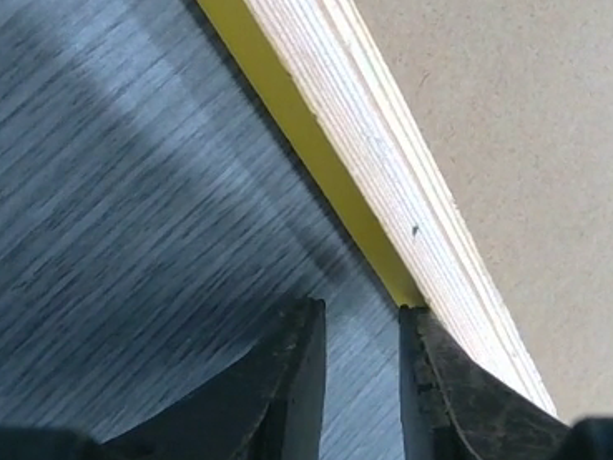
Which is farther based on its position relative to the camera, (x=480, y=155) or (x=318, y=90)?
(x=480, y=155)

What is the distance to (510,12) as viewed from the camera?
0.478ft

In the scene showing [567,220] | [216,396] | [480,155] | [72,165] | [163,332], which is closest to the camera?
[216,396]

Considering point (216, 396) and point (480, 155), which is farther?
point (480, 155)

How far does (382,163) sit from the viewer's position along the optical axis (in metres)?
0.129

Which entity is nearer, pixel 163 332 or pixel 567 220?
pixel 163 332

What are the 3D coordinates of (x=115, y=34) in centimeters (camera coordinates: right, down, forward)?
(-2.8, -2.9, 11.0)

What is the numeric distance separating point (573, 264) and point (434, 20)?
0.282 feet

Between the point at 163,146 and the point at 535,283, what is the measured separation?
0.349ft

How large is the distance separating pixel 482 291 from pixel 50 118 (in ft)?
0.328

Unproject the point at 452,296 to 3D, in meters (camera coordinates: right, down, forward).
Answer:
(0.032, 0.014, 0.154)

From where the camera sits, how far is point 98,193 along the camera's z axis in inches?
4.66

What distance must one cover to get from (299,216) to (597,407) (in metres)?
0.133

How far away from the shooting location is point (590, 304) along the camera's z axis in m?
0.199

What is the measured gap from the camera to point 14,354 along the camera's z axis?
0.398 feet

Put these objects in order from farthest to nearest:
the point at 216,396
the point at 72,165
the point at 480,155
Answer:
the point at 480,155
the point at 72,165
the point at 216,396

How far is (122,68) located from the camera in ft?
0.370

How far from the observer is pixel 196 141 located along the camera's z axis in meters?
0.124

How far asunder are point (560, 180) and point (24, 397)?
12.7cm

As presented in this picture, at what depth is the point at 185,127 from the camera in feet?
0.399

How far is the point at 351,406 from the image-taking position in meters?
0.169

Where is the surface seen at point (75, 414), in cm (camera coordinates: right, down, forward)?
(-4.1, 3.3, 13.1)
